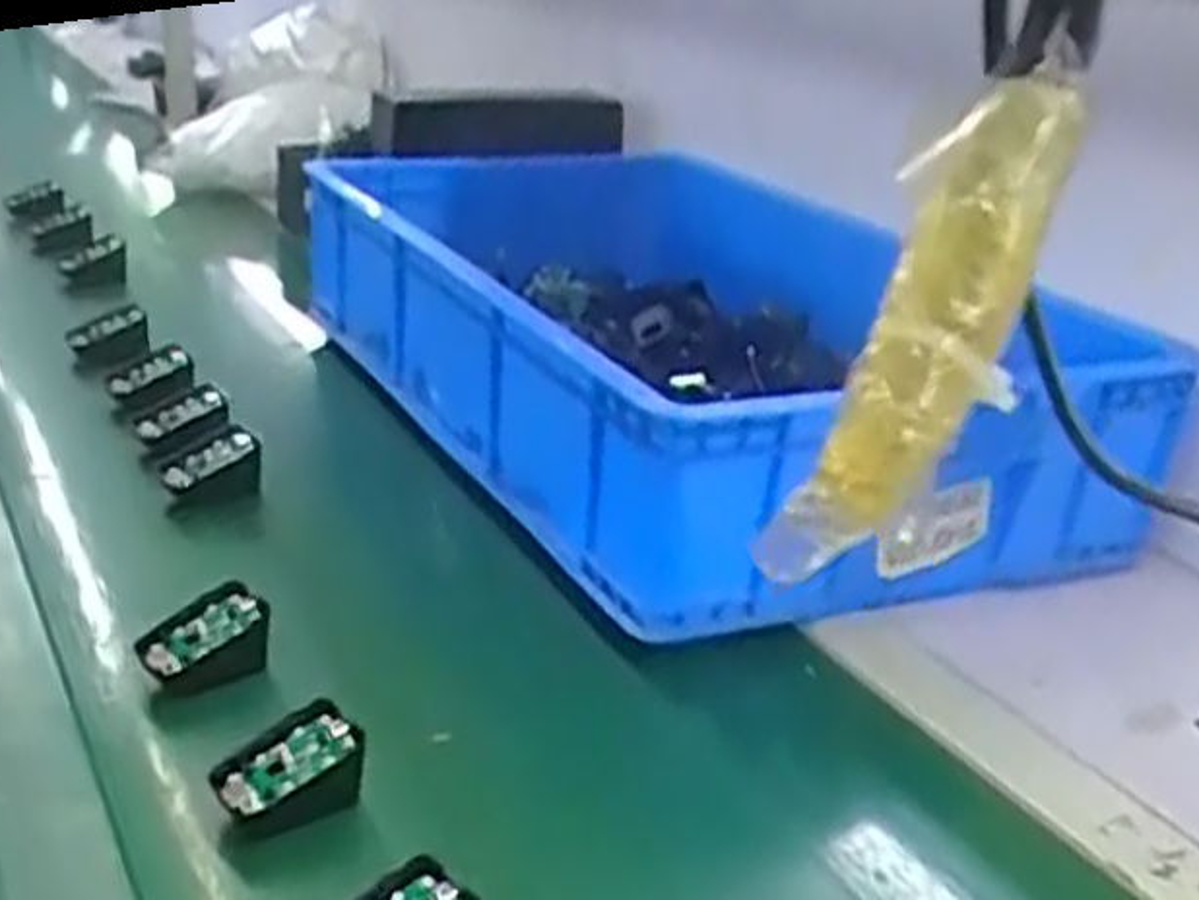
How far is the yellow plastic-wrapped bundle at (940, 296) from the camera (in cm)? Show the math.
Edges: (1075, 72), (878, 574)
Physical size: about 7.2 cm
Apparent size = sqrt((1075 - 878)^2 + (574 - 72)^2) = 539 px
Focal length: about 1410 px
Distance from the camera = focal length * physical size / apparent size = 1410 * 7.2 / 539 = 18.8 cm
